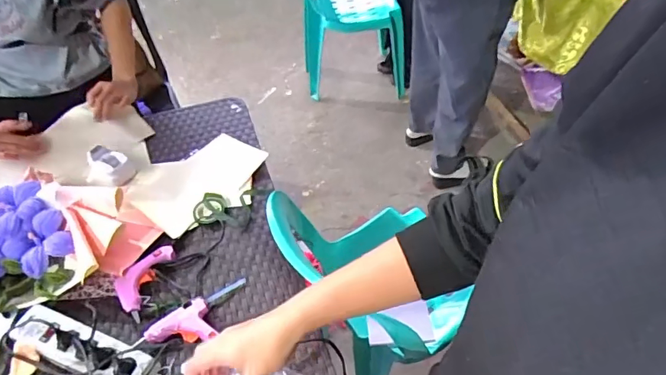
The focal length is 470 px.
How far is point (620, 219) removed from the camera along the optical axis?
0.209 meters

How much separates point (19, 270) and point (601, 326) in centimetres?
86.9

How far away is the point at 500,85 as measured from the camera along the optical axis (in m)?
2.411

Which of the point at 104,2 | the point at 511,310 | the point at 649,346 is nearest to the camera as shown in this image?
the point at 649,346

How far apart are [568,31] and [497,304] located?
1384 mm

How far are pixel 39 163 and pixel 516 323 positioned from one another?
1.091 m

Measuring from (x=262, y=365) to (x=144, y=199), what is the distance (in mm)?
576

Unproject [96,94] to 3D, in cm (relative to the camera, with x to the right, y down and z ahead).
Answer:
(-52.6, -20.5, 106.0)

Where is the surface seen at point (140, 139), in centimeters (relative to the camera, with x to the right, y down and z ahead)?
(-43.0, -10.6, 106.6)

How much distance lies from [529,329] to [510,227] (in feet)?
0.200

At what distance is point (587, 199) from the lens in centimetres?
22.3

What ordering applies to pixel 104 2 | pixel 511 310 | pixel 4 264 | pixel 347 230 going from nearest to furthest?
pixel 511 310, pixel 4 264, pixel 104 2, pixel 347 230

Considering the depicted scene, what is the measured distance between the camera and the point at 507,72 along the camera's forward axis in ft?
7.902

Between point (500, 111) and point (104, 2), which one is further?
point (500, 111)

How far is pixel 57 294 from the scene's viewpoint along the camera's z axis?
0.777m

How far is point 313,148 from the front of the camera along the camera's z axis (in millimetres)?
2025

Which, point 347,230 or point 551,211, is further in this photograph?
point 347,230

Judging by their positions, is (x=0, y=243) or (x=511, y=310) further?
(x=0, y=243)

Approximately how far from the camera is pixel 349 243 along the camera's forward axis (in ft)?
3.961

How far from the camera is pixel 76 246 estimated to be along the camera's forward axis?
2.614ft

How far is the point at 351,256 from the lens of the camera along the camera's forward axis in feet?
3.929

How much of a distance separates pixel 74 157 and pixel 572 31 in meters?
1.355

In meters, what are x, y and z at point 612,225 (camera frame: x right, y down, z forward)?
(0.127, 0.018, 0.211)
